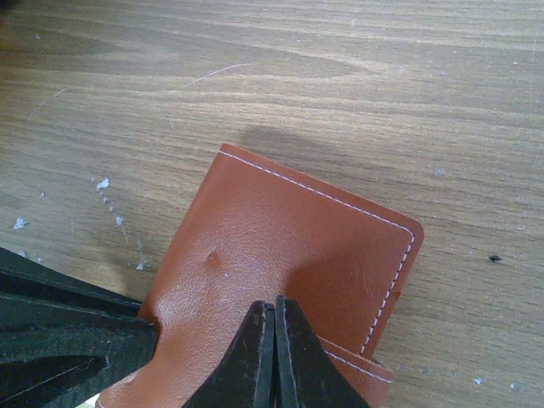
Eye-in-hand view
how much further forward from the fingertips to the wallet at (267,231)

Around 20 millimeters to go.

With depth held fixed, what translation aligns the gripper with the wallet at (267,231)?

2 millimeters left and 17 millimeters up should do it.

